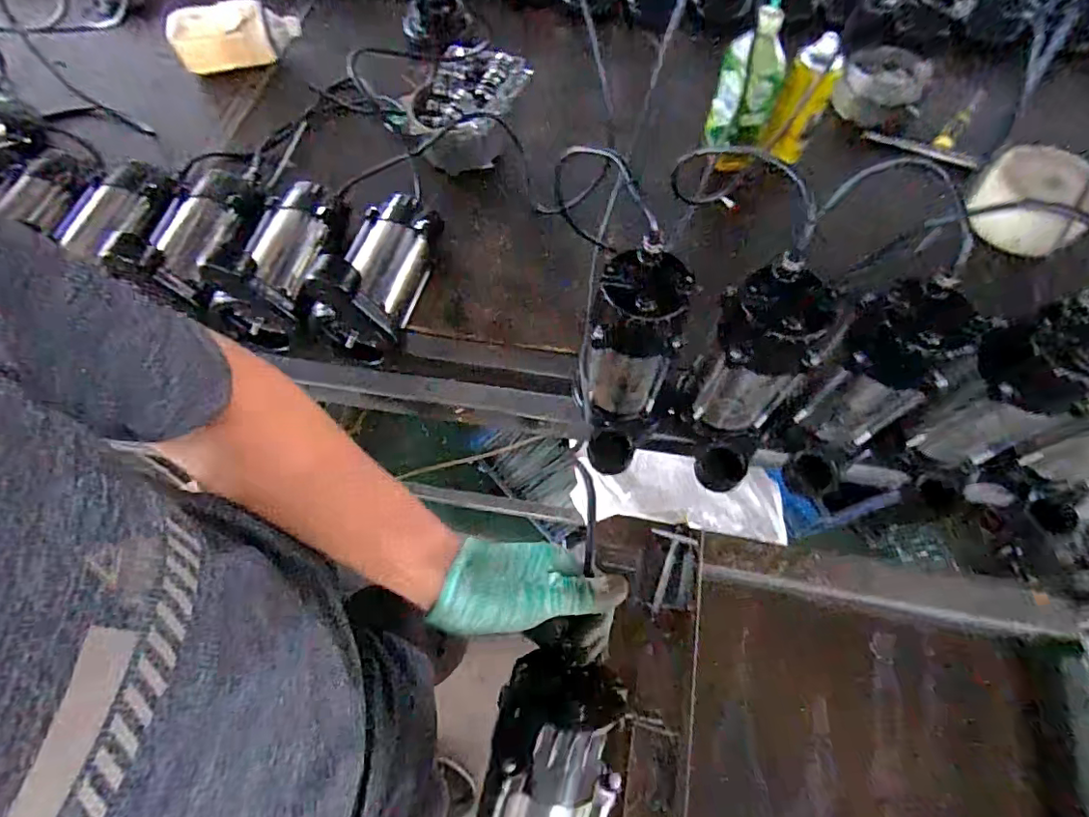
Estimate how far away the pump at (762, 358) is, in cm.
57.8
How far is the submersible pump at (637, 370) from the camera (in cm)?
60.6
